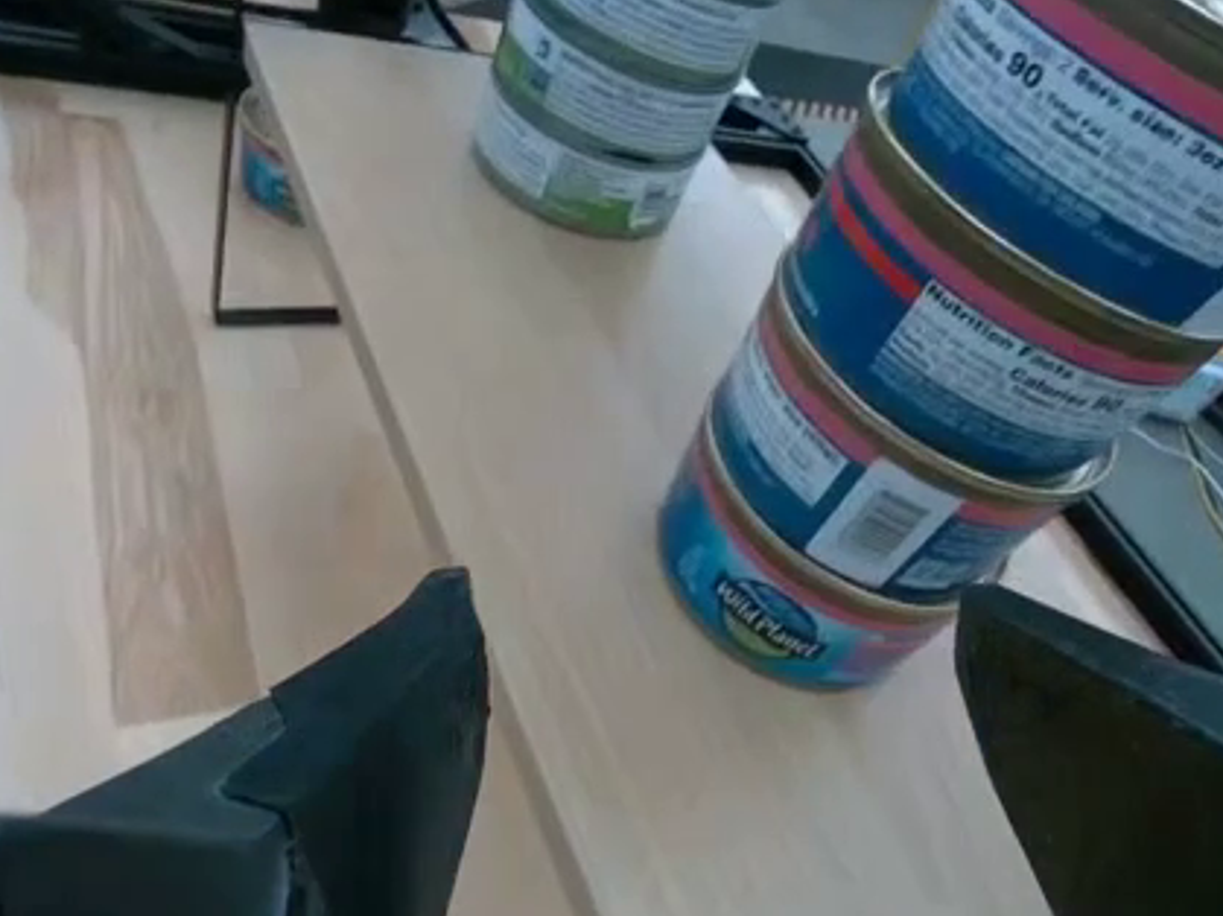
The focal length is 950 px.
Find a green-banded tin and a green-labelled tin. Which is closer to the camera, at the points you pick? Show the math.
Green-banded tin: at (681, 30), depth: about 29.6 cm
Green-labelled tin: at (605, 196), depth: about 33.7 cm
Depths: 29.6 < 33.7
Closer: green-banded tin
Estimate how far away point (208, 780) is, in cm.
6.0
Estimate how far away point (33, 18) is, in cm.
53.0
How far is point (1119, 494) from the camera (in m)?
2.313
